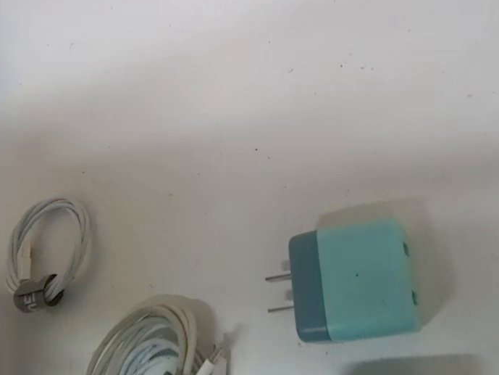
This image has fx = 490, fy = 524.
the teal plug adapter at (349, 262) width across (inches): 1.8
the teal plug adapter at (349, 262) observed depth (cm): 19.0
